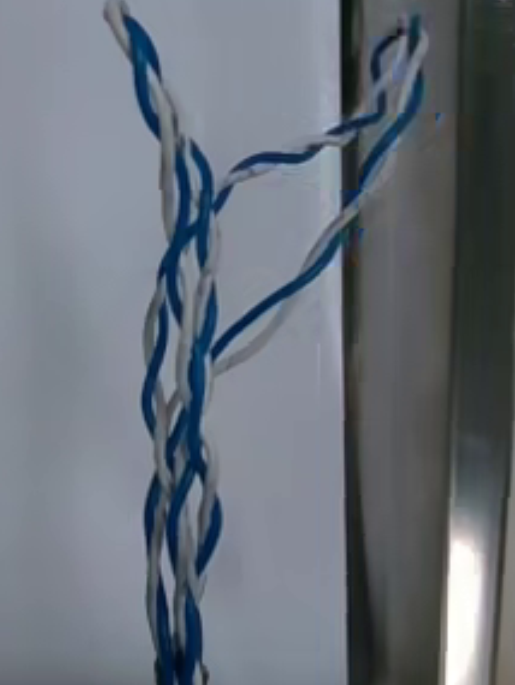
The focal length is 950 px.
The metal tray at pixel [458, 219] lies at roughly 153 millimetres from the camera.
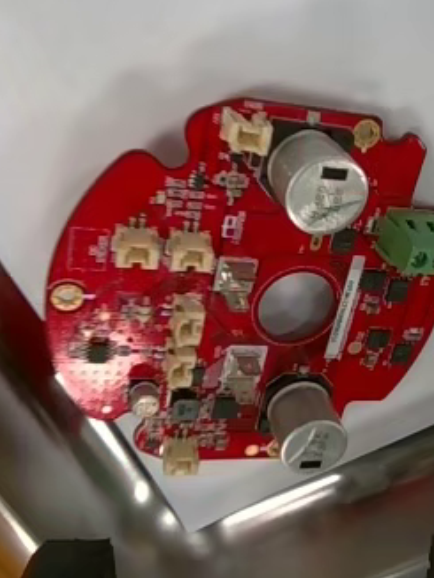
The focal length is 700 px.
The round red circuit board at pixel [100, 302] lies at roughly 146 millimetres from the camera.
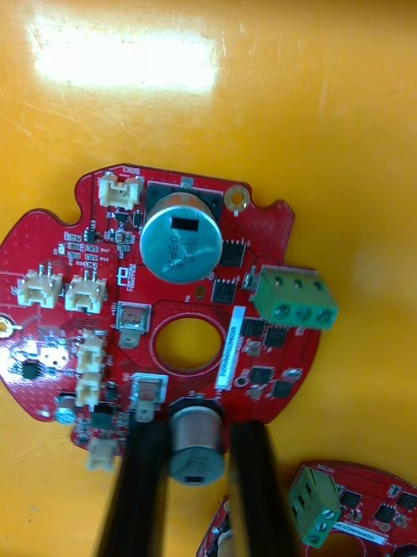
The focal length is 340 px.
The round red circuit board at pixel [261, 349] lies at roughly 97 millimetres from the camera.
